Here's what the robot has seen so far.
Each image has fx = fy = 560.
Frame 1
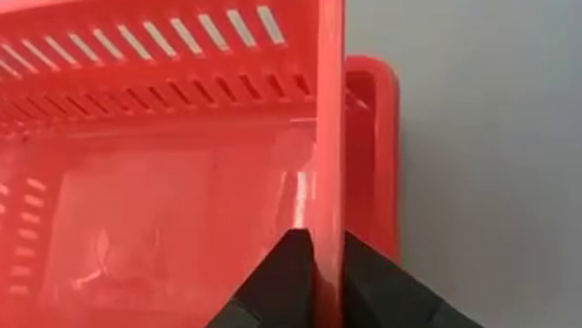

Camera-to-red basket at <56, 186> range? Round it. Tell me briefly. Depth: 18 centimetres.
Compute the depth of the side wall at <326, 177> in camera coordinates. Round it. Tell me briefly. 9 centimetres or so.
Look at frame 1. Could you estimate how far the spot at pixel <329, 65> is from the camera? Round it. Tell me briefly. It's 10 centimetres away.
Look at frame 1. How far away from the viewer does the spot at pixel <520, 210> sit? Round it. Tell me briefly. 19 centimetres from the camera.
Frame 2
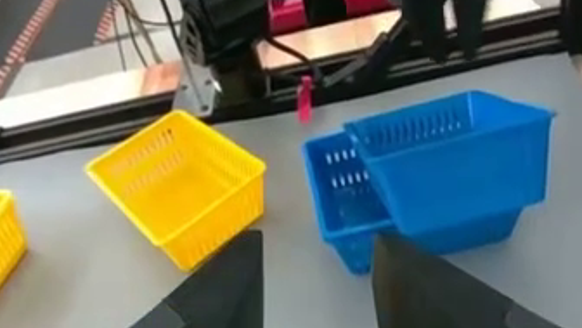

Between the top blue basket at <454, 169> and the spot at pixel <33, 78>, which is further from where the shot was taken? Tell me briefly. The spot at pixel <33, 78>.
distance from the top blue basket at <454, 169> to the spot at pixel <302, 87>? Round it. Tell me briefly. That's roughly 27 centimetres.
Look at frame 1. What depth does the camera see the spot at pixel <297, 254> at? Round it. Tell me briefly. Maybe 9 centimetres.
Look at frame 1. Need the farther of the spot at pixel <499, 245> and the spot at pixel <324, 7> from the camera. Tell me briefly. I think the spot at pixel <499, 245>.
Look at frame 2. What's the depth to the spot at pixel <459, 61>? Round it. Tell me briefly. The spot at pixel <459, 61> sits about 59 centimetres away.
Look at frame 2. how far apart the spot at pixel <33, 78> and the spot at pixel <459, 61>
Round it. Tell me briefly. roughly 267 centimetres
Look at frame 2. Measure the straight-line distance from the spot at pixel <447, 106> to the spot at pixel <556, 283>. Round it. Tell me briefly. Straight line: 16 centimetres.
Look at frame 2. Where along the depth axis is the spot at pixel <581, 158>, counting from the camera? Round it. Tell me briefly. 47 centimetres.
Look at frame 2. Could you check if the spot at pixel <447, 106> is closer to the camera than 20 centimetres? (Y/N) N
